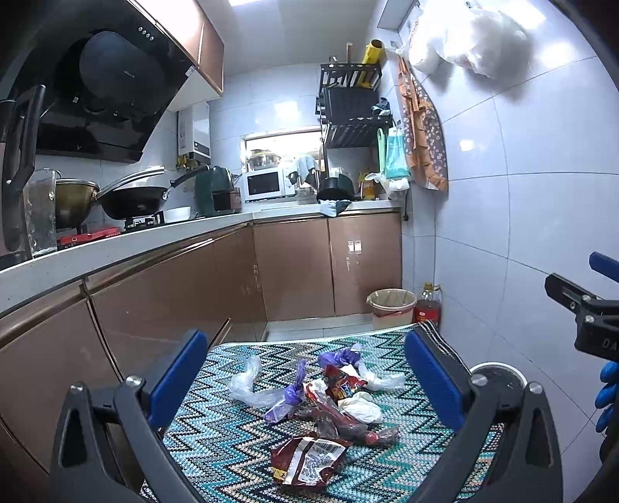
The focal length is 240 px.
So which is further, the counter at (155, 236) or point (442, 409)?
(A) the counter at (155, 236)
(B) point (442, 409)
A
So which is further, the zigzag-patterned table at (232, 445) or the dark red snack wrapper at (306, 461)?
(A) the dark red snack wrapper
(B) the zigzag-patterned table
B
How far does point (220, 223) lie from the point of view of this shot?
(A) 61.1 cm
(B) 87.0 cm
B
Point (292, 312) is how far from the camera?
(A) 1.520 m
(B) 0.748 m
A
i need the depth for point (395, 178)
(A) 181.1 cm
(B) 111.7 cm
B
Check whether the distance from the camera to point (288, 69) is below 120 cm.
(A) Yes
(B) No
B
